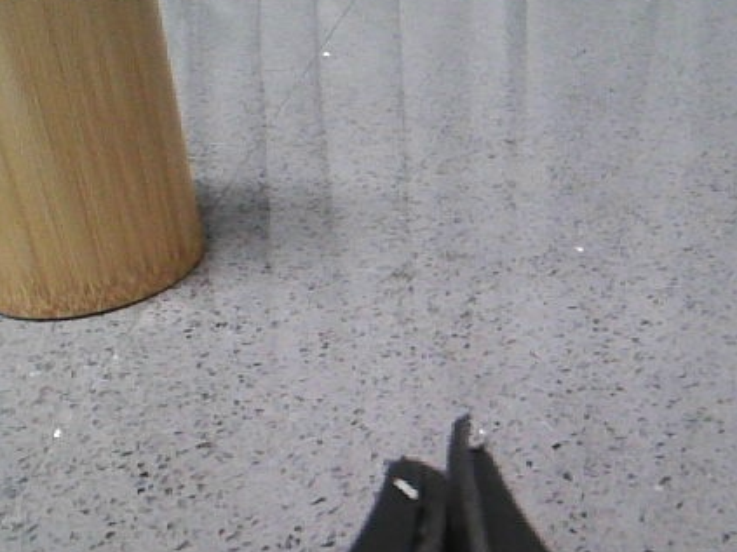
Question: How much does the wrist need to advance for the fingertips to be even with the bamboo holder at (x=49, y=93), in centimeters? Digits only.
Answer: 15.5

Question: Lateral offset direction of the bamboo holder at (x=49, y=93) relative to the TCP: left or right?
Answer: left

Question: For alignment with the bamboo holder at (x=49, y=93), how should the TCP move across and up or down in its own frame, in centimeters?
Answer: 11.3 to the left / 3.6 up

